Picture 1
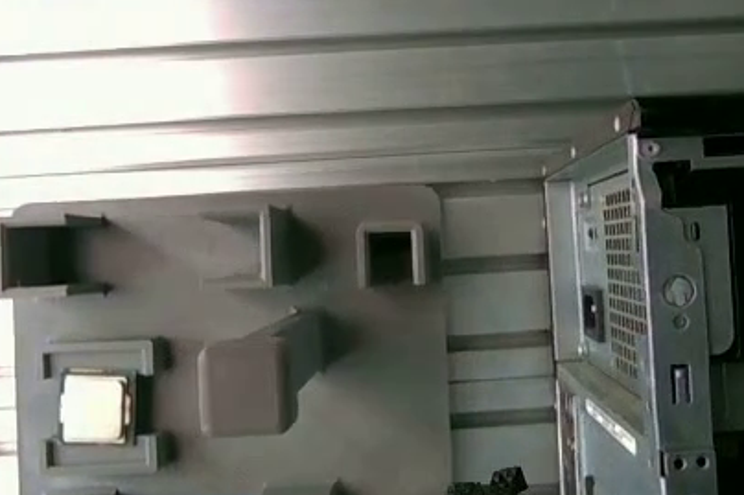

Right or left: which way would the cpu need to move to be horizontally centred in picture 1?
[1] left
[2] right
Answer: 2
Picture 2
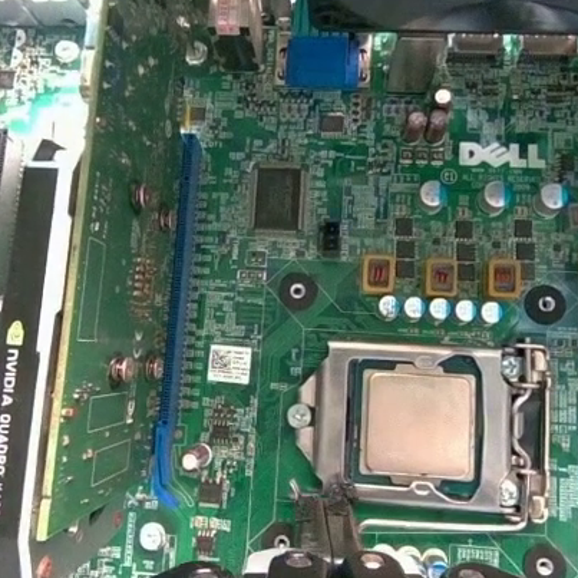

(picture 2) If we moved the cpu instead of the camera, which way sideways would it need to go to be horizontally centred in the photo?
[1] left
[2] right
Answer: 1
